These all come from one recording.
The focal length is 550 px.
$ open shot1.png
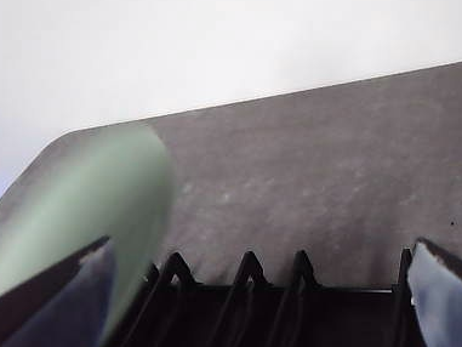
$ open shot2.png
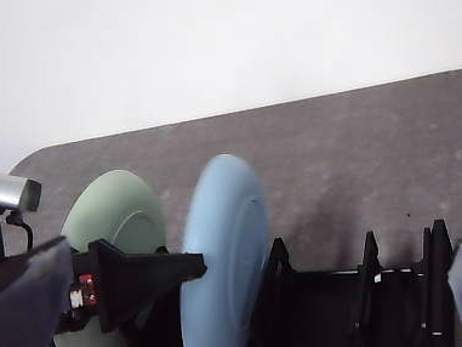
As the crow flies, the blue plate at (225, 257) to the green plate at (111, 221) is 0.134m.
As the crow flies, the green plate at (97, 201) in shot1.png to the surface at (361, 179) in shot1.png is 0.335m.
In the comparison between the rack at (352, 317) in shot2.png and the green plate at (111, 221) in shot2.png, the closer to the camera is the rack.
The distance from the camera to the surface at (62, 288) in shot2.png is 0.124m.
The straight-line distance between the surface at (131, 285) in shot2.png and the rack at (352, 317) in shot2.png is 0.183m.
